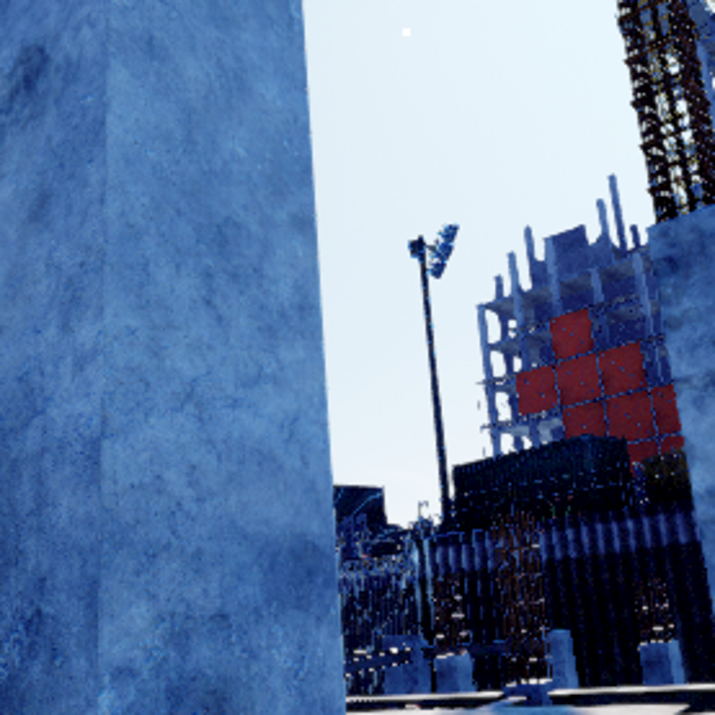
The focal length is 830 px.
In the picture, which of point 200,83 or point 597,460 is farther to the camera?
point 597,460

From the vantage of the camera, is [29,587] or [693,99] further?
[693,99]

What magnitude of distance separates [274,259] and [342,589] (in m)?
42.5

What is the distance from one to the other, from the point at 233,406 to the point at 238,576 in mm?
360

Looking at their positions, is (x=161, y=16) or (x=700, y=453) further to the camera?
(x=700, y=453)

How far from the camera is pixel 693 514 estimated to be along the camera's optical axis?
2230 centimetres

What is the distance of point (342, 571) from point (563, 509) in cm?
1551

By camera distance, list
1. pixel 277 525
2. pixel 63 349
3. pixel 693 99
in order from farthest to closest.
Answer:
pixel 693 99
pixel 277 525
pixel 63 349

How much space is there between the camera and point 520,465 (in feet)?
91.8

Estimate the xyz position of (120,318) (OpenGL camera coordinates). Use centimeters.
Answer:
(-45, 8, -170)

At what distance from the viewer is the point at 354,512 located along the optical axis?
172 feet

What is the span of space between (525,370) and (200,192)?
7009cm

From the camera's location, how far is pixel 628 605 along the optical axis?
2318cm

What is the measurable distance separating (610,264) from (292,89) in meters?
70.6

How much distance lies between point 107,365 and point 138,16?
2.68 feet

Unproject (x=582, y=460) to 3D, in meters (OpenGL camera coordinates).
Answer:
(7.36, -3.37, -26.04)

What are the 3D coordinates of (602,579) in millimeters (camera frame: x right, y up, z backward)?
(7416, -6681, -23965)

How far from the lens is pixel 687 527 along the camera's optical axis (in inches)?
885

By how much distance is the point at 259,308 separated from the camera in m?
1.99

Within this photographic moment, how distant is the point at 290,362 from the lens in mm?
2024

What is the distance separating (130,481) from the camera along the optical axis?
1632mm

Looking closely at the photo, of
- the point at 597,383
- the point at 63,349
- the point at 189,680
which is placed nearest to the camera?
the point at 189,680

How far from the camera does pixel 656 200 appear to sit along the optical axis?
6464 mm
